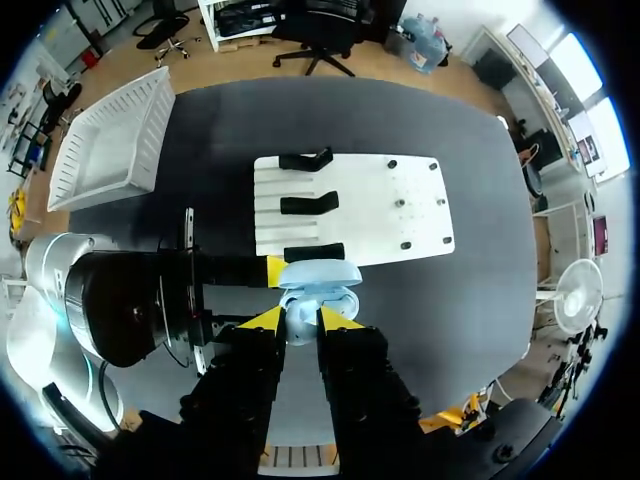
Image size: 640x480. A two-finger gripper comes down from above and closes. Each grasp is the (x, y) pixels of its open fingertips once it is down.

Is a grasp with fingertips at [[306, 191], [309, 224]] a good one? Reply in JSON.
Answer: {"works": true}

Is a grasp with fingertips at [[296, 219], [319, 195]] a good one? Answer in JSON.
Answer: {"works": false, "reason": "finger_hits_object"}

